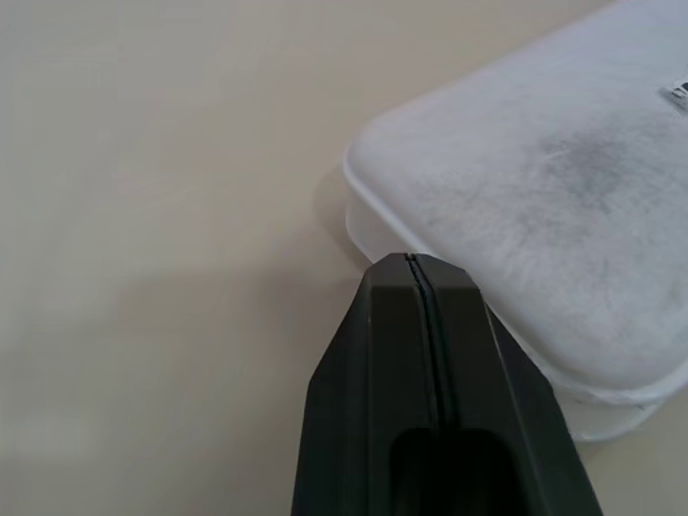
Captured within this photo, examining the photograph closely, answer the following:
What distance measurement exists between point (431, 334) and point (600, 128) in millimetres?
78

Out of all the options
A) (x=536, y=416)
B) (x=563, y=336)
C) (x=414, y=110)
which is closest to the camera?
(x=536, y=416)

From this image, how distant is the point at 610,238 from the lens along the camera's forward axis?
3.83 inches

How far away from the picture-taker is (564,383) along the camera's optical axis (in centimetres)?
8.8

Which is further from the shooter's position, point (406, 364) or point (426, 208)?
point (426, 208)

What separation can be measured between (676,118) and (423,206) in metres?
0.07

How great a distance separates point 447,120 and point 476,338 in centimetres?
6.6

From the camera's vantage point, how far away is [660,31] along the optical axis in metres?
0.14

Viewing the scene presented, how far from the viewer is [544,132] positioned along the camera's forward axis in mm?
115

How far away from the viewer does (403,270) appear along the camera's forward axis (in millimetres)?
81

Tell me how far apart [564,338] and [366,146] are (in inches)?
2.28

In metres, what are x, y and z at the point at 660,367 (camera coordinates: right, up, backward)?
(0.053, -0.018, -0.085)

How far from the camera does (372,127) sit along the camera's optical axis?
121mm

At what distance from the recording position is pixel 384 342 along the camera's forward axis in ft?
0.21

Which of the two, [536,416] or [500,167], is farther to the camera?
[500,167]

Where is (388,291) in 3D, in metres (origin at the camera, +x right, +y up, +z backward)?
(0.006, -0.005, -0.074)

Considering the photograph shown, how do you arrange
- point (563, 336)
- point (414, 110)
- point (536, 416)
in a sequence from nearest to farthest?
point (536, 416) < point (563, 336) < point (414, 110)

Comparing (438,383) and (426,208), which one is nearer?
(438,383)

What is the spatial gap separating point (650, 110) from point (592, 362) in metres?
0.07

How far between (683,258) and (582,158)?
1.15 inches

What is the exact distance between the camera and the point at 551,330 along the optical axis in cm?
8.9

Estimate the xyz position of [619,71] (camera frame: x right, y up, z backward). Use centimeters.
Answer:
(7.0, 4.8, -12.7)

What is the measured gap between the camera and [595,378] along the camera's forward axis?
0.09 metres
